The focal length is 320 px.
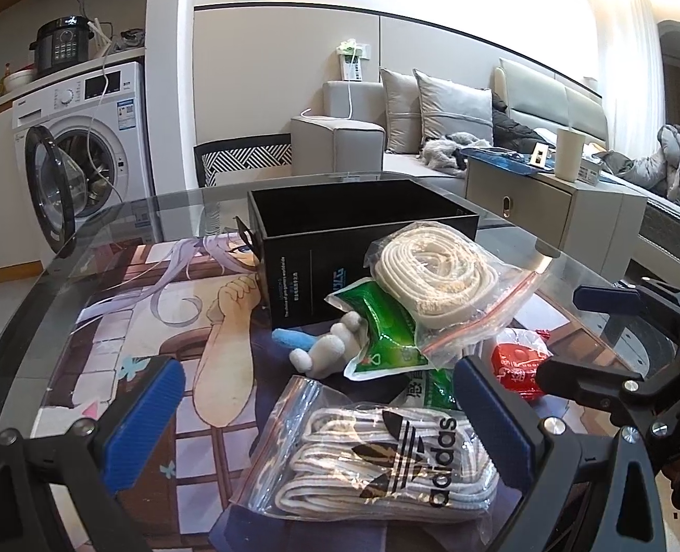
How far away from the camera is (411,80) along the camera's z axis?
1.38m

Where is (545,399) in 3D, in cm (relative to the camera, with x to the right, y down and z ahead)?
(13.8, 8.3, 17.0)

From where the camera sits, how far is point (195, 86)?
1316 millimetres

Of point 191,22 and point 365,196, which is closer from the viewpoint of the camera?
point 365,196

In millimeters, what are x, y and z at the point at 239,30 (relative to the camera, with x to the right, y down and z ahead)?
(-500, -1270, 1231)

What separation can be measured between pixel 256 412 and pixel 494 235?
0.39 meters

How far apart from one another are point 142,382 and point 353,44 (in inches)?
71.94

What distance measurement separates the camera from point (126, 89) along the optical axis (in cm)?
79.4

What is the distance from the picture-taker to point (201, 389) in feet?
0.58

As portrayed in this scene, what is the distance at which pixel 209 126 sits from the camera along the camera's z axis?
145.2 cm

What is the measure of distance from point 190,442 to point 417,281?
155 millimetres

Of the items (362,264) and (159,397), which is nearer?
(159,397)

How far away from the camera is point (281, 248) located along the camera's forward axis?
7.89 inches

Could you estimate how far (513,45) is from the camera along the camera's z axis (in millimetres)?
1681

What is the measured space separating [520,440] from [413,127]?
1.64 m

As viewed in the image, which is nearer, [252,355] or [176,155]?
[252,355]

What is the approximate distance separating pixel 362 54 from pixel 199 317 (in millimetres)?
1761

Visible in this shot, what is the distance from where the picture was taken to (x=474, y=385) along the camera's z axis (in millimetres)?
97

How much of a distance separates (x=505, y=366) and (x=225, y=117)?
67.40 inches

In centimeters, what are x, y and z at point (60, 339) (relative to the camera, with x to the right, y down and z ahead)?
(-23.7, 5.8, 19.2)

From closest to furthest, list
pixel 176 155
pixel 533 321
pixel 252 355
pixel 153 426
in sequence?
1. pixel 153 426
2. pixel 252 355
3. pixel 533 321
4. pixel 176 155

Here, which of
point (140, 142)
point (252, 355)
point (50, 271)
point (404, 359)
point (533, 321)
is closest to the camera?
point (404, 359)

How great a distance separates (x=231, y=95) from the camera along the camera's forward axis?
1.41 m
